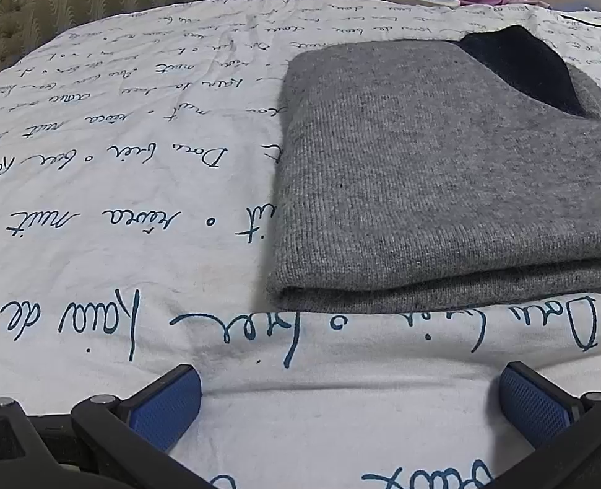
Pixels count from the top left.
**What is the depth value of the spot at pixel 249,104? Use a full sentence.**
The distance from the camera to the spot at pixel 249,104 is 32.0 cm.

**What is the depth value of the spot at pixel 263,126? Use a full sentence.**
The distance from the camera to the spot at pixel 263,126 is 28.5 cm.

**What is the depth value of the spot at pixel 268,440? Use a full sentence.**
The distance from the camera to the spot at pixel 268,440 is 12.4 cm.

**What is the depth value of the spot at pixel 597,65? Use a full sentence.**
The distance from the camera to the spot at pixel 597,65 is 42.1 cm.

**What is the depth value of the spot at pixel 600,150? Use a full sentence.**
The distance from the camera to the spot at pixel 600,150 is 19.4 cm.

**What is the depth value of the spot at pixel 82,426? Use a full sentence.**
The distance from the camera to the spot at pixel 82,426 is 8.2 cm.

